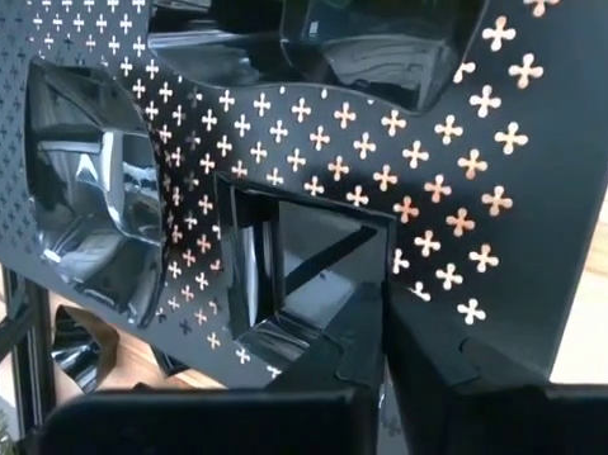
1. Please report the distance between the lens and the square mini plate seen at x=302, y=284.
Approximately 14.2 centimetres.
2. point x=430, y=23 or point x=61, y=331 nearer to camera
Point x=430, y=23.
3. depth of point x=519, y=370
Approximately 5.7 centimetres.
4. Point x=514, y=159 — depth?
Approximately 9.7 centimetres.
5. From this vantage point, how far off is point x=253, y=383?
Approximately 16.5 centimetres.
